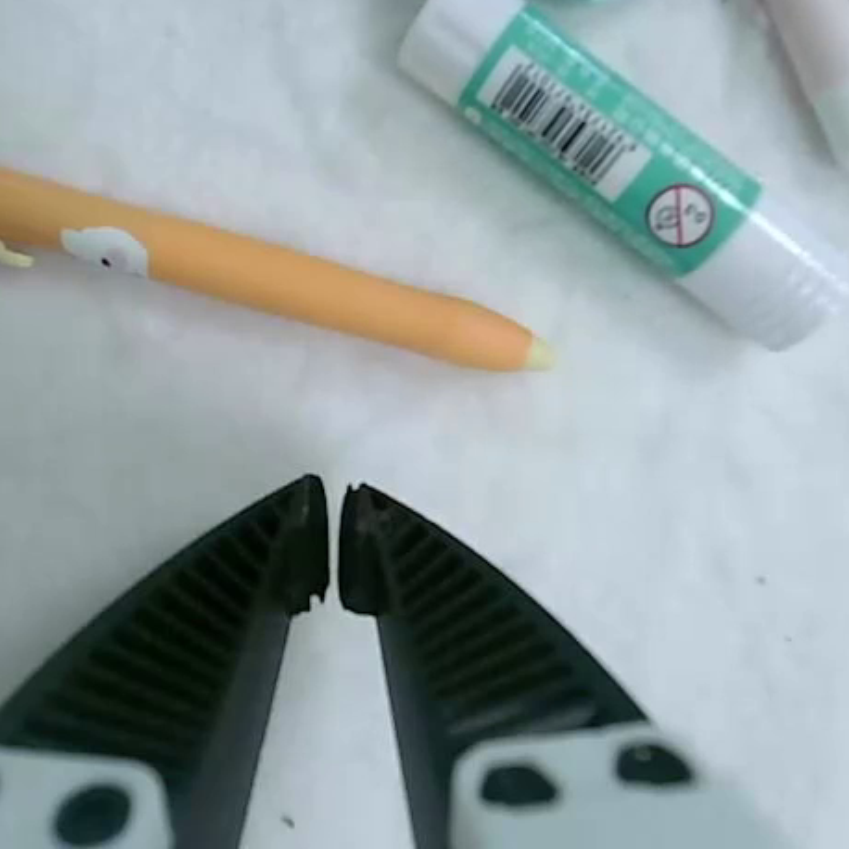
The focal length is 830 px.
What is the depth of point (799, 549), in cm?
16.2
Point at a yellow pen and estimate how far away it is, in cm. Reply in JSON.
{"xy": [149, 241], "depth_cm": 13.2}
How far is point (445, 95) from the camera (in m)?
0.149
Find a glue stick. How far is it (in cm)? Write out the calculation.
Pixel: (629, 154)
Edge pixels: (425, 4), (822, 318)
Size in the image = √((822 − 425)² + (318 − 4)²) = 506 px
Real size ≈ 8.9 cm
Depth = focal length × real size / size in the image = 830 × 8.9 / 506 = 14.6 cm
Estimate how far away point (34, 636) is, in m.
0.139
